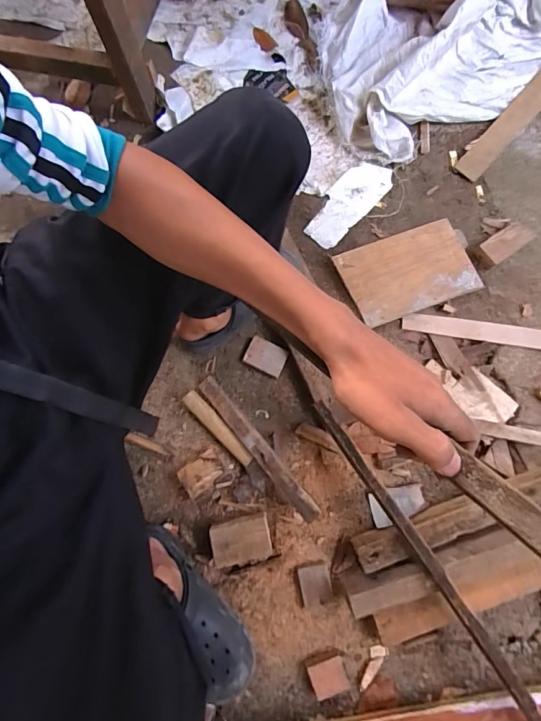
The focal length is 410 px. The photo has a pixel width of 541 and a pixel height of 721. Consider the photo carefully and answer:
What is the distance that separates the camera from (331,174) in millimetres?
881

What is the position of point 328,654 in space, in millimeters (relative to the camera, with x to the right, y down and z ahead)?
(94, 463, 766)

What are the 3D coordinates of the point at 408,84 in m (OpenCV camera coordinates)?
(0.305, -0.614, 0.811)

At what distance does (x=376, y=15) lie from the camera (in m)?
0.855

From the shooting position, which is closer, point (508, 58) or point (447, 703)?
point (447, 703)

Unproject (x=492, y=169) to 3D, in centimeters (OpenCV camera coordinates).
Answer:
(51.0, -44.3, 87.7)

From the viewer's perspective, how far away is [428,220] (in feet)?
2.866

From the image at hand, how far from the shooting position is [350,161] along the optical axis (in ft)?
2.892

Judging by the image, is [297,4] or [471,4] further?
[297,4]

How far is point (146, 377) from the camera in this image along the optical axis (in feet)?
1.604

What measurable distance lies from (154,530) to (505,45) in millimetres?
1329

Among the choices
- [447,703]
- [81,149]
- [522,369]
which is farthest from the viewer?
[522,369]

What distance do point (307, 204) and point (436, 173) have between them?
1.013 feet

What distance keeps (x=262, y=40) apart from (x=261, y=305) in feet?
3.142

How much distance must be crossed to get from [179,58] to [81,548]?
104.3 centimetres

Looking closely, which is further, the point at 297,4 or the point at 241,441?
the point at 297,4

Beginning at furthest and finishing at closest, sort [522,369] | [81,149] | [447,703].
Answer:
[522,369] → [447,703] → [81,149]

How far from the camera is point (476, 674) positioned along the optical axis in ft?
2.559

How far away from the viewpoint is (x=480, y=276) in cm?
85.0

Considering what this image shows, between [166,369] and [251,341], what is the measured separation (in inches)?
7.06

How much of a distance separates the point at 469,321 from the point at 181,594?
0.706 m

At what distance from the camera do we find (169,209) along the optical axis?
0.979 feet

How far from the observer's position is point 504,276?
857 millimetres
